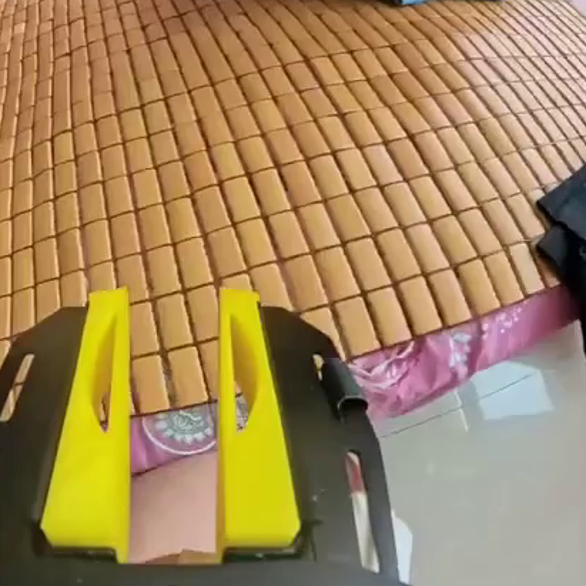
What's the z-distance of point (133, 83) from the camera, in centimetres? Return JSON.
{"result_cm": 32.3}
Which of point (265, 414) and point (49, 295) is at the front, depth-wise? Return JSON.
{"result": "point (265, 414)"}
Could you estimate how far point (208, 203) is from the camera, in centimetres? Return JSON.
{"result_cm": 27.7}
